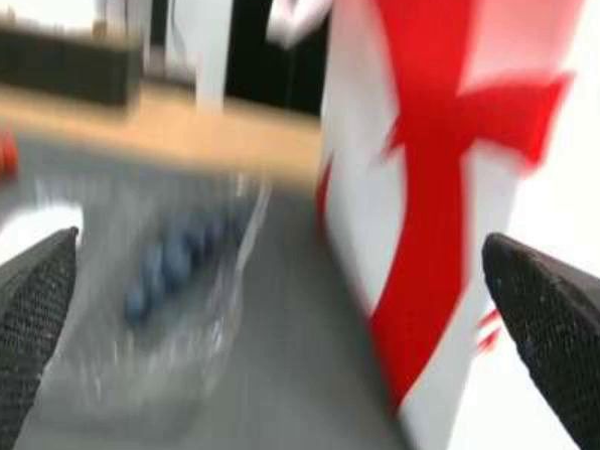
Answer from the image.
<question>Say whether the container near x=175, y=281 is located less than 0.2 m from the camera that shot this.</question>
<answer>No.</answer>
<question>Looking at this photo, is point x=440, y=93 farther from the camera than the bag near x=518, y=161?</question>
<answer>Yes.</answer>
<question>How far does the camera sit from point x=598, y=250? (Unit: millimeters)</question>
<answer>About 224 mm.</answer>
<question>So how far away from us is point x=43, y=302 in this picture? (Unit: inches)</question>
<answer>About 3.7 in.</answer>
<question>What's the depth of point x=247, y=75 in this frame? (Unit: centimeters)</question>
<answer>About 279.5 cm.</answer>
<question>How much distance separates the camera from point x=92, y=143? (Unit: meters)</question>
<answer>About 0.534 m.</answer>
